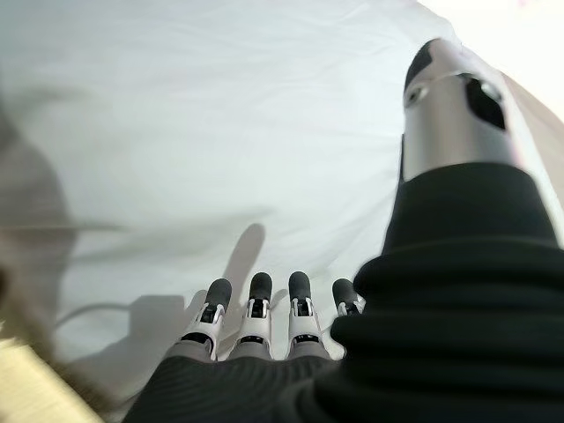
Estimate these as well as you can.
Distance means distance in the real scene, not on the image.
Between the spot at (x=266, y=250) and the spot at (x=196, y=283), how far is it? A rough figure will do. Looks like 5 centimetres.
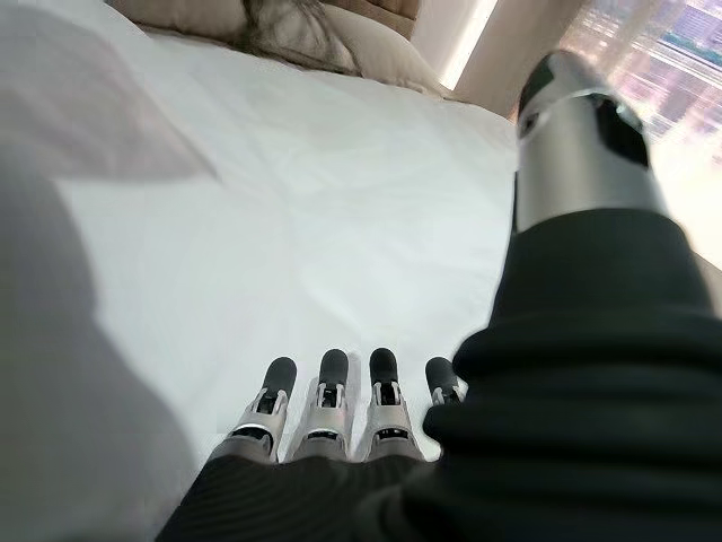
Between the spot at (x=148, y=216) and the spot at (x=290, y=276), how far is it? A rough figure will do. Looks like 13 centimetres.
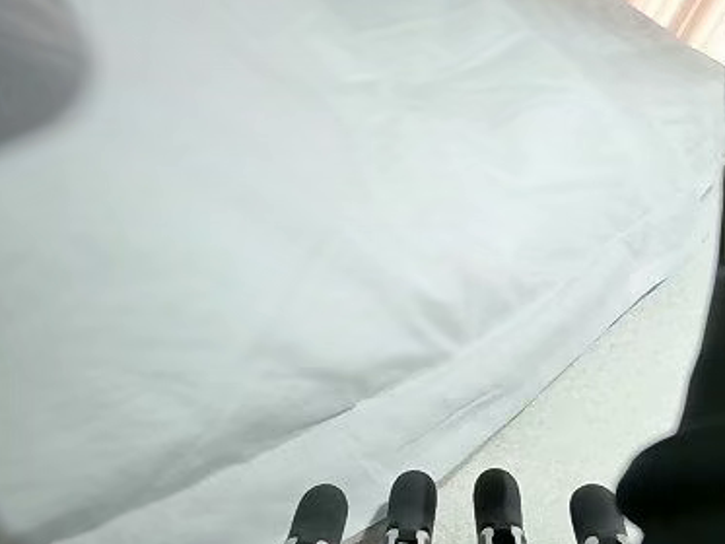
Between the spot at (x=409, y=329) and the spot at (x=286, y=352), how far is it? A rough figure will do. Looks like 6 centimetres.
